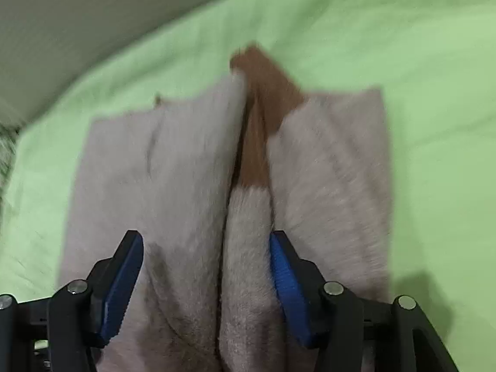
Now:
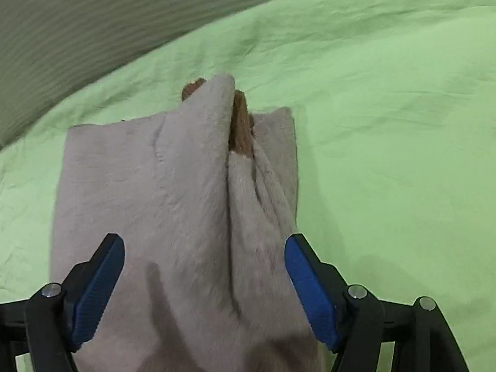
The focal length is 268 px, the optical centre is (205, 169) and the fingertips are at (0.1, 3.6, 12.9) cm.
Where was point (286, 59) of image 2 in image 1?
[366, 27]
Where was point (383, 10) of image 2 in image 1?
out of view
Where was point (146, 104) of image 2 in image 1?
[188, 76]
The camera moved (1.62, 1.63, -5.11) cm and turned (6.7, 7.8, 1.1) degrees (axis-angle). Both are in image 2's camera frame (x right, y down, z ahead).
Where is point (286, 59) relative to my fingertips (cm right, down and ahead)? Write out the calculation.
Same point in image 1: (366, 27)
Lens distortion: too large to triangulate
Depth by eye ~ 20.4 cm
Right of the camera ~ 6.8 cm
Down from the camera ~ -9.2 cm
From the fingertips = (right, down, depth) - fingertips = (6.8, -9.2, 20.4) - (0.1, 3.6, 12.9) = (6.7, -12.8, 7.5) cm
If I closed now, would that point be between the fingertips? no
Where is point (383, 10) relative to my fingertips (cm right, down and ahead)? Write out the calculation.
Same point in image 1: out of view, so can't triangulate
Depth by eye ~ 16.5 cm
Right of the camera ~ 15.7 cm
Down from the camera ~ -14.0 cm
From the fingertips = (right, down, depth) - fingertips = (15.7, -14.0, 16.5) - (0.1, 3.6, 12.9) = (15.6, -17.6, 3.6) cm
If I closed now, would that point be between the fingertips? no
